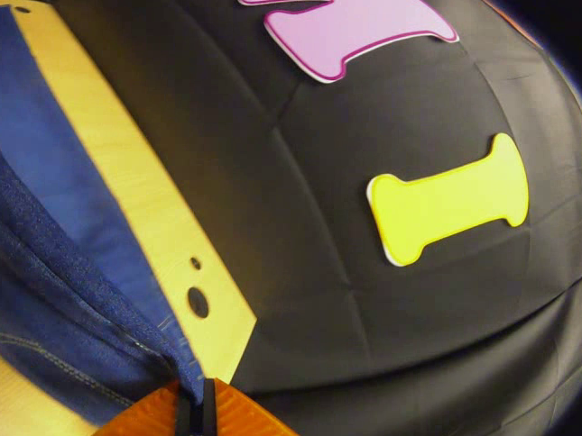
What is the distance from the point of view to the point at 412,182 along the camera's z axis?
1.198 feet

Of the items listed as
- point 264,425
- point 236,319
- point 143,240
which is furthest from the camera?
point 236,319

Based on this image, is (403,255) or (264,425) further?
(403,255)

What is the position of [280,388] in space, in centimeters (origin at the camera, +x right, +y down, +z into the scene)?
(0.7, 45.6, 58.4)

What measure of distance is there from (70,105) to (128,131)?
0.119 metres

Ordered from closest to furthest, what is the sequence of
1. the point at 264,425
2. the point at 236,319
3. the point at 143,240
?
1. the point at 264,425
2. the point at 143,240
3. the point at 236,319

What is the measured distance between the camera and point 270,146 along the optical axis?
1.270 ft

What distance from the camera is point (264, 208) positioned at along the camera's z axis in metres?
0.431

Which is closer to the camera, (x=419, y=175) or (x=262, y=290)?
(x=419, y=175)

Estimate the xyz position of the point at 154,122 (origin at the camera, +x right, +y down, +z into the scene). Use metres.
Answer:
(-0.208, -0.187, 0.412)

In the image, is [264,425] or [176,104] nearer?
[264,425]

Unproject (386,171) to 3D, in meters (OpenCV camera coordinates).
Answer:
(0.130, -0.070, 0.366)

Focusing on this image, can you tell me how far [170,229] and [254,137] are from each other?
0.200 meters

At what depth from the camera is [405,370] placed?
504mm

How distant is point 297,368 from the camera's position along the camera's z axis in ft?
1.815

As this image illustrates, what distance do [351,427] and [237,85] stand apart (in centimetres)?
71.5

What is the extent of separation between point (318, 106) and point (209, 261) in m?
0.329

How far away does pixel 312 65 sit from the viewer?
32.1cm

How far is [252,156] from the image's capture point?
0.400 meters

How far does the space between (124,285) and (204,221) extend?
235 millimetres

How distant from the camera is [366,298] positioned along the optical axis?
454mm

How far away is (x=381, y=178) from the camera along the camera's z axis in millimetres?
371

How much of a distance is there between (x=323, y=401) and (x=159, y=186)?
60.2 centimetres
